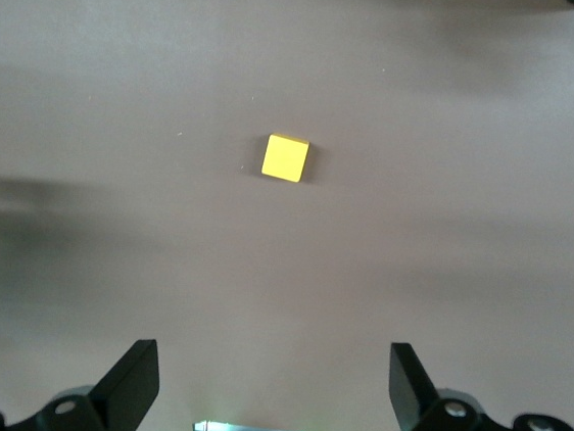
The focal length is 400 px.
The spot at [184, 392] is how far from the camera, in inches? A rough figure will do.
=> 26 inches
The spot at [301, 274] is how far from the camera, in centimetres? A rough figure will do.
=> 59 centimetres
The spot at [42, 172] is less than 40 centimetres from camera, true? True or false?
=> false
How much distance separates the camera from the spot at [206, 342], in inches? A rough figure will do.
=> 25 inches
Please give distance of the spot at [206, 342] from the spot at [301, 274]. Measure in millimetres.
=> 192 millimetres
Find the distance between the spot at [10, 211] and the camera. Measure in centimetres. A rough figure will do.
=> 60 centimetres
